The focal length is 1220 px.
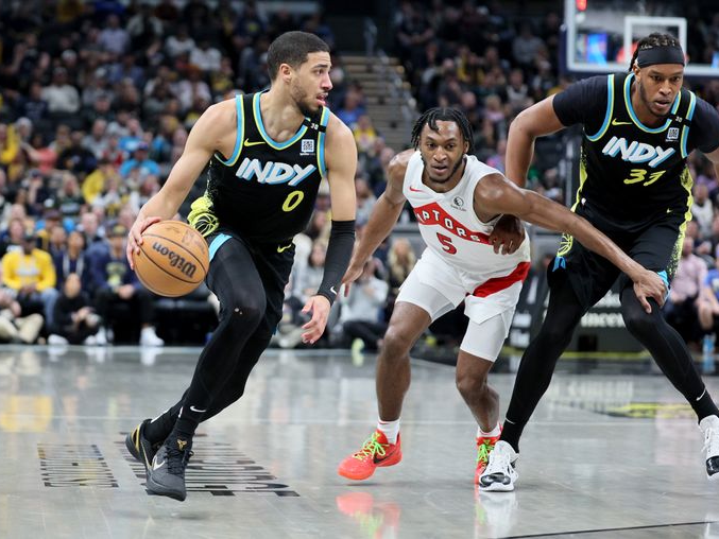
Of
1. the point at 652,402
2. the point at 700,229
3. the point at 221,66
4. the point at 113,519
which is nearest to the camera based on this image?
the point at 113,519

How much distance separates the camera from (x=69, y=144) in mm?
17730

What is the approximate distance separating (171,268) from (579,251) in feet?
6.54

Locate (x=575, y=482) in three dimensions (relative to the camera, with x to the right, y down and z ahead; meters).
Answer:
(1.05, 1.04, 6.00)

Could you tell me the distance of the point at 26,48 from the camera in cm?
2020

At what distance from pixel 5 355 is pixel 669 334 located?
9065 mm

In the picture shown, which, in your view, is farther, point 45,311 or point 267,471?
point 45,311

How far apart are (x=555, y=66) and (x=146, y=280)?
19433mm

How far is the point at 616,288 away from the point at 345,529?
29.7 feet

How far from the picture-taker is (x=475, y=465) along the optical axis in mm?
6530

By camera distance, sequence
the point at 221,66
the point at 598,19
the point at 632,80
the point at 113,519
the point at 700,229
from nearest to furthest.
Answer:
the point at 113,519 < the point at 632,80 < the point at 598,19 < the point at 700,229 < the point at 221,66

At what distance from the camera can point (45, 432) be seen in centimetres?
738

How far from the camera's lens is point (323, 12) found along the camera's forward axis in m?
24.9

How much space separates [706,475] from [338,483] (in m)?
1.88

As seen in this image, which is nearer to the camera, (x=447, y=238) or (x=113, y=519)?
(x=113, y=519)

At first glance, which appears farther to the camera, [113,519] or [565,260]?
[565,260]

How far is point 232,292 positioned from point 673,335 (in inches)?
80.9

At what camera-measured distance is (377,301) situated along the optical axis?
49.0ft

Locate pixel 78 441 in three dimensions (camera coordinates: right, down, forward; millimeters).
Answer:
(-1624, 996, 7039)

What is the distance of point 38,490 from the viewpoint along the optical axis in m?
5.41

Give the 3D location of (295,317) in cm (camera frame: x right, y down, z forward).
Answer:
(-79, 60, 1510)

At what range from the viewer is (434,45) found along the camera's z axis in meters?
23.2

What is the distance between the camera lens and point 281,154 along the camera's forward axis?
5334 mm
